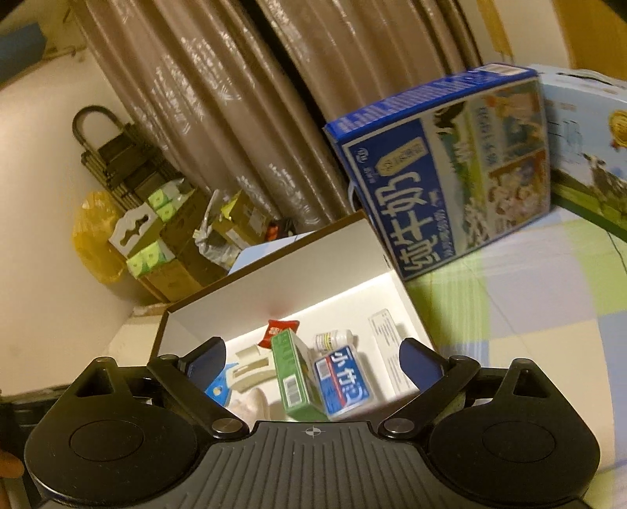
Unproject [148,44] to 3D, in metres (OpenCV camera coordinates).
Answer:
(-0.917, -1.263, 1.071)

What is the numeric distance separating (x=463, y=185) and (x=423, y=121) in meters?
0.098

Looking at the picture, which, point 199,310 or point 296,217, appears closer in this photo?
point 199,310

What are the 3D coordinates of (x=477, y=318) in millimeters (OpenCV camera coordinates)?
(197, 57, 309)

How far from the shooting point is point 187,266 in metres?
1.128

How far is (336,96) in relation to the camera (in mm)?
1155

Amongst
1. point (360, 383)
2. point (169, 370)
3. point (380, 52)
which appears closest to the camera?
point (169, 370)

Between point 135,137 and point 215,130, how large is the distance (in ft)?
2.223

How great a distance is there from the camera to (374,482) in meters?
0.041

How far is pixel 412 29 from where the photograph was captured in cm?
81.3

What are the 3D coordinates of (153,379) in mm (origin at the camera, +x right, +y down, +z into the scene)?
(-49, 33, 76)

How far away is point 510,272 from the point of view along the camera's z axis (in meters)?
0.323

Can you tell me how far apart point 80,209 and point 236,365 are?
150.1 cm

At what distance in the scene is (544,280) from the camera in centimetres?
28.6

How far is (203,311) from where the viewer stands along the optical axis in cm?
43.5

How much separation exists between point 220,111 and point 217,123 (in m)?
0.076

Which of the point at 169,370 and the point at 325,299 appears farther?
the point at 325,299

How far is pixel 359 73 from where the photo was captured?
3.470 ft

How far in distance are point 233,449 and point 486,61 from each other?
127.0 centimetres

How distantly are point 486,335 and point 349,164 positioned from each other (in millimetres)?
244

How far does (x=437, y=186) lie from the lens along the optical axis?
309mm

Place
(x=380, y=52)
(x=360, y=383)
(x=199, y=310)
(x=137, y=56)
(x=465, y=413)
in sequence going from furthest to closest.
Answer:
(x=137, y=56), (x=380, y=52), (x=199, y=310), (x=360, y=383), (x=465, y=413)

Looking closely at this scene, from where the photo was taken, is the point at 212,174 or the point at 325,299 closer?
the point at 325,299
